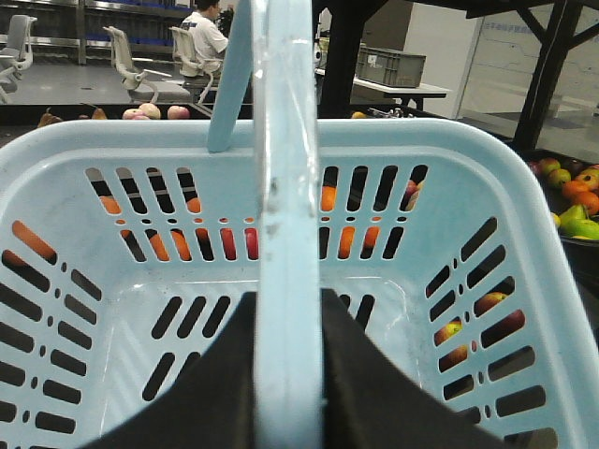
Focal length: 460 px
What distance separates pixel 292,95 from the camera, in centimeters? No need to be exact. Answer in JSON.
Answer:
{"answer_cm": 11}
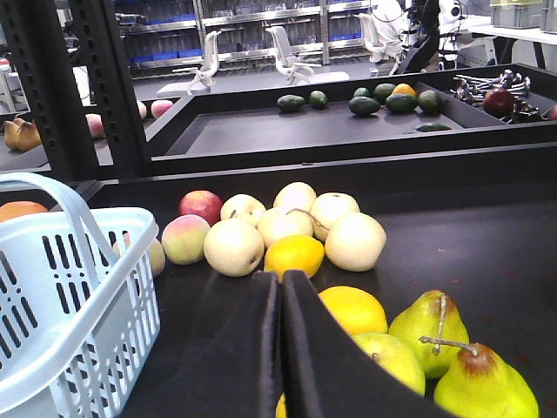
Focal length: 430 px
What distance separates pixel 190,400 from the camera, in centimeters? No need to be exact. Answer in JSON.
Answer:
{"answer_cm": 6}
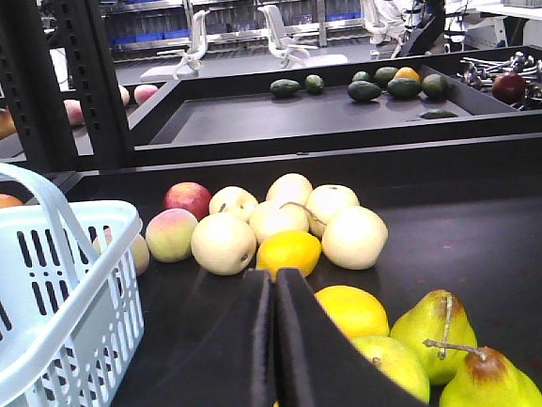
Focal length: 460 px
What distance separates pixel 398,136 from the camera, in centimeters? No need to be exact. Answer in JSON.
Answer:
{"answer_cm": 90}
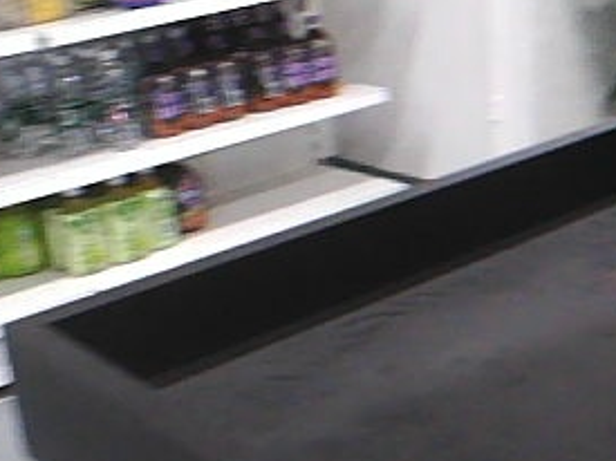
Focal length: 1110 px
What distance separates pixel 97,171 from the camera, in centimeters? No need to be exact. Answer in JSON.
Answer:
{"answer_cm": 256}
